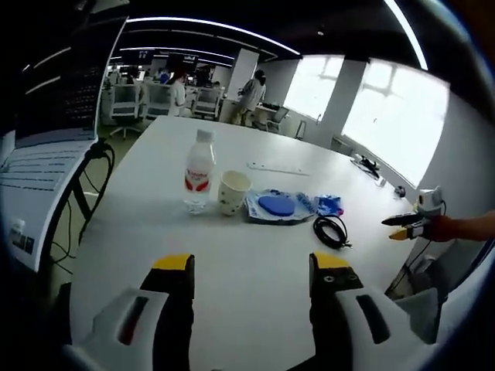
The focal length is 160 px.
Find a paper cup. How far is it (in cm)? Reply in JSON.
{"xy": [232, 192], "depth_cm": 31.1}
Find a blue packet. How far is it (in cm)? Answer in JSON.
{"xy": [329, 205], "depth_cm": 51.0}
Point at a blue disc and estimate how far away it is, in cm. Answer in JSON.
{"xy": [277, 205], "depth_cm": 42.0}
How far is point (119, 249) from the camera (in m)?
0.193
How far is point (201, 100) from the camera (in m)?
2.696
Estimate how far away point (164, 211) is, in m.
0.304
